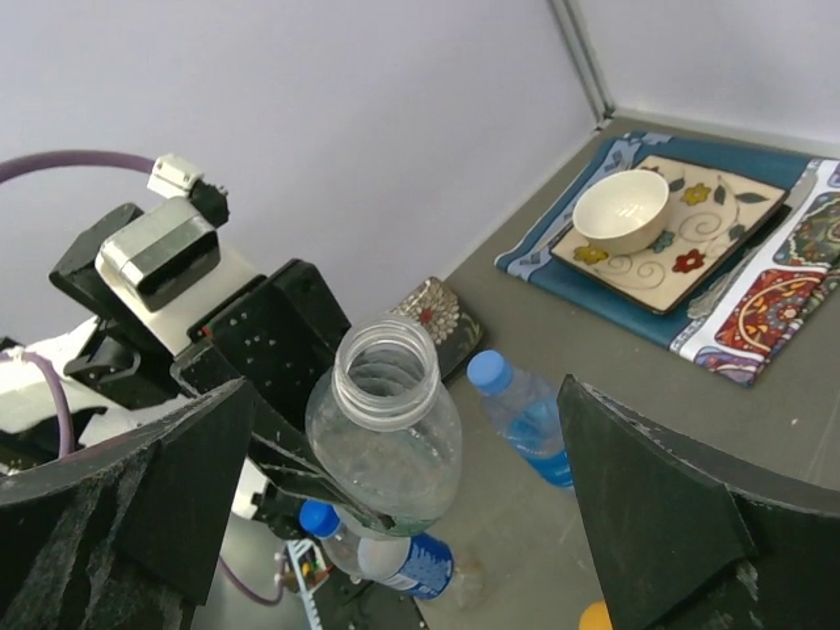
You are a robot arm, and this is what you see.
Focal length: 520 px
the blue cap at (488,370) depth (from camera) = 40.6 cm.
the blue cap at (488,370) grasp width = 3.5 cm.
